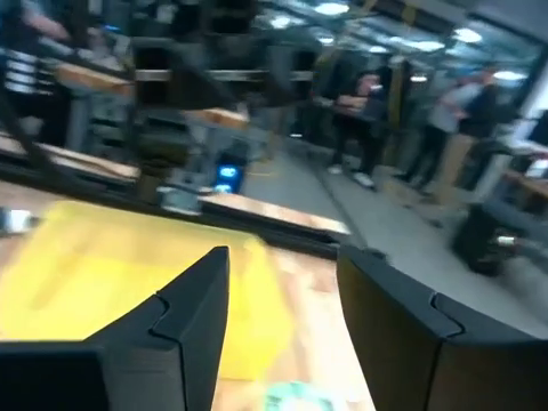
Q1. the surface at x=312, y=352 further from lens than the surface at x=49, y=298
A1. yes

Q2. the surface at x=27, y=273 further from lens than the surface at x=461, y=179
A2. no

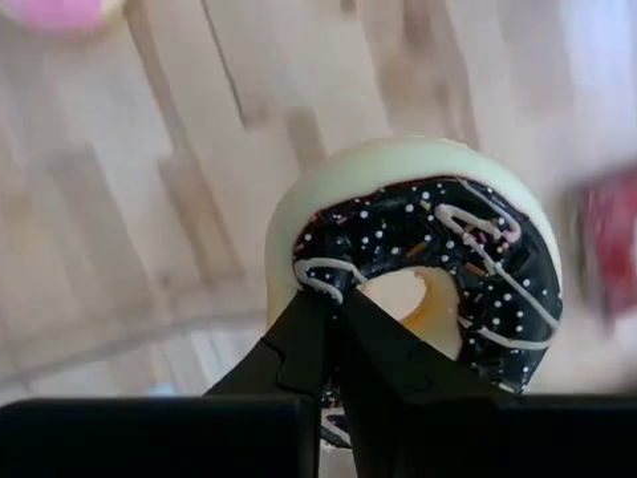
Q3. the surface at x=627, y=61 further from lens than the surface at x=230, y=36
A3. yes

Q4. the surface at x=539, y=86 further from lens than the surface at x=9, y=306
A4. yes

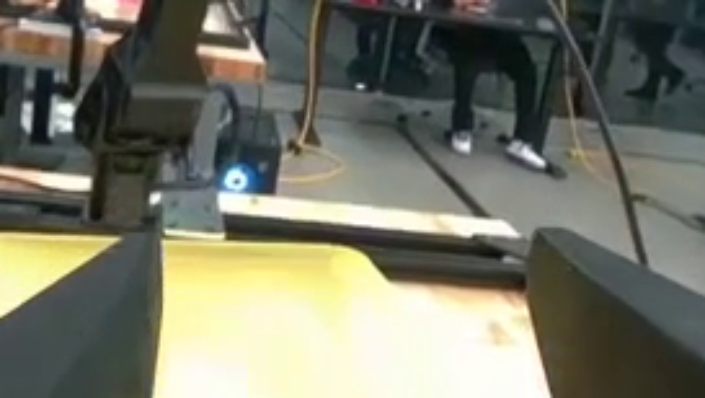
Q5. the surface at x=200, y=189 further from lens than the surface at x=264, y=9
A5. no

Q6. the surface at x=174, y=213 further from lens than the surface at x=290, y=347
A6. yes

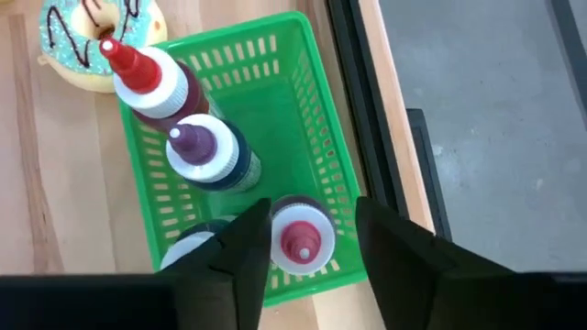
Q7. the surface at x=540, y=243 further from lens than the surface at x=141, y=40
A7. yes

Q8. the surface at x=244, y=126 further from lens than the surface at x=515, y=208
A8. no

